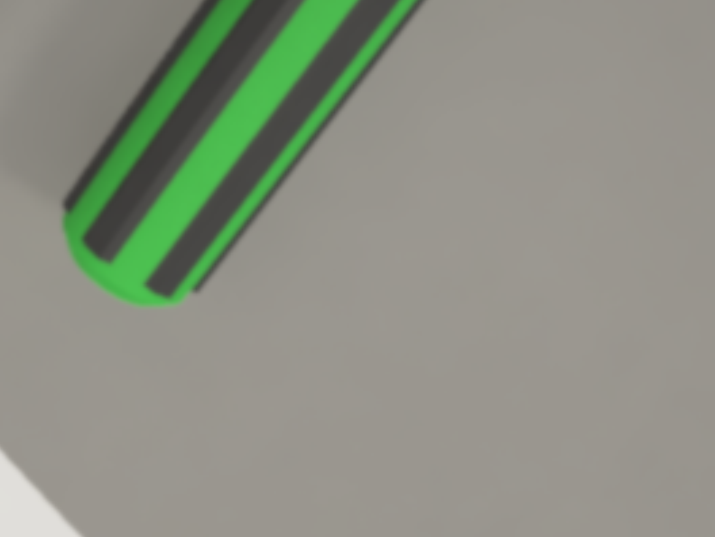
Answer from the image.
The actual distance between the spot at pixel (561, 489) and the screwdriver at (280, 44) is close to 5 inches.
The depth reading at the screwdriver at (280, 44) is 6 inches.
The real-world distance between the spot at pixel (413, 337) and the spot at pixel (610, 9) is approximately 3 inches.
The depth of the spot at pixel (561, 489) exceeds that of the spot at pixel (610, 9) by 2 inches.
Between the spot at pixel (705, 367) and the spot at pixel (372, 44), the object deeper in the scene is the spot at pixel (705, 367).
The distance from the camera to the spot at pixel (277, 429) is 8 inches.
